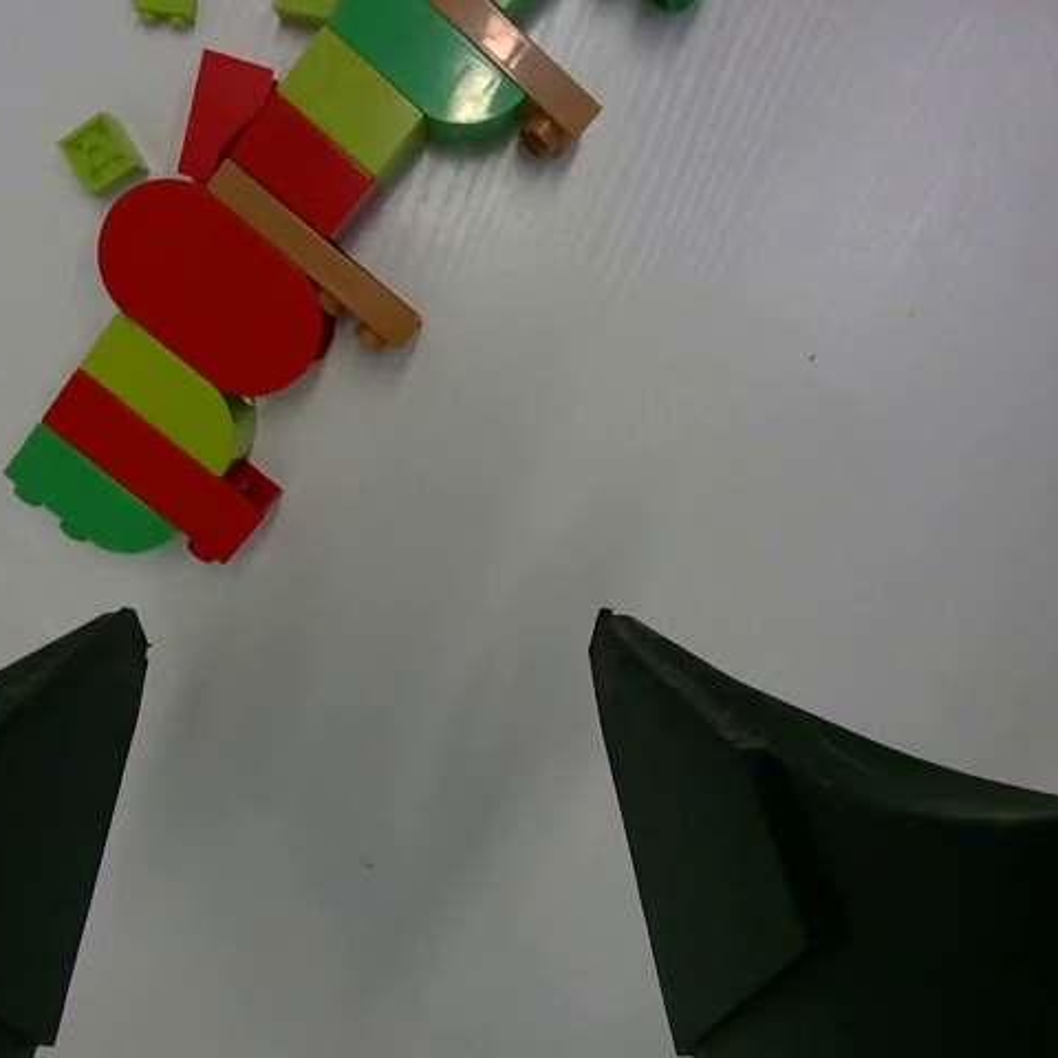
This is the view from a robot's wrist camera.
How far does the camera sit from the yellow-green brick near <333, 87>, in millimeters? Roughly 208 mm
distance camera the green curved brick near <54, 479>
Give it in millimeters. Roughly 238 mm
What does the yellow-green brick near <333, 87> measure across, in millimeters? Roughly 18 mm
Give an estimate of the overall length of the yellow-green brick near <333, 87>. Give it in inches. Roughly 1.3 in
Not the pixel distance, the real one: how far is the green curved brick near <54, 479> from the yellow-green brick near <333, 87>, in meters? Roughly 0.126 m
